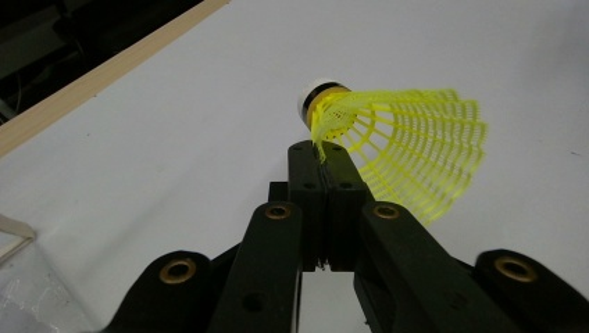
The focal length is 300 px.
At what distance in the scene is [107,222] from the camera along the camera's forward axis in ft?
0.626

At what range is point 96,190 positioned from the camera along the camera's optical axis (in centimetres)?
21.0

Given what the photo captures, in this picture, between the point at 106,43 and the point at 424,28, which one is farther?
the point at 106,43

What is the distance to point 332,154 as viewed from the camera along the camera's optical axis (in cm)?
10.7

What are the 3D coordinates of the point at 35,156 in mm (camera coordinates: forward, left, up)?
(244, 211, 8)

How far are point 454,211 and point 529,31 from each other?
218 mm

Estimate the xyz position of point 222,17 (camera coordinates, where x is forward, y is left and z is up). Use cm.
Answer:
(36.2, 8.5, 18.0)

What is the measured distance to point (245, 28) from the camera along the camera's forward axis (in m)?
0.339

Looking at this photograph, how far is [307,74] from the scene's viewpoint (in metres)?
0.269

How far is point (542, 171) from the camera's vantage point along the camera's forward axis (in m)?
0.178

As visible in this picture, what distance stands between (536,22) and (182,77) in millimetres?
337

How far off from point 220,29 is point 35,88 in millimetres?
1665

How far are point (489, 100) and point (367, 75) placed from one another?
0.094 meters

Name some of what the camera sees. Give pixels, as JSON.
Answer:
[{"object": "yellow shuttlecock", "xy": [396, 149]}]

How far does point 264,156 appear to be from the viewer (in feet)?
0.697

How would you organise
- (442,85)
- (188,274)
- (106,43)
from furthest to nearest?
(106,43)
(442,85)
(188,274)

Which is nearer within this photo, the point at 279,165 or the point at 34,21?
the point at 279,165

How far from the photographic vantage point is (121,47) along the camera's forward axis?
890mm
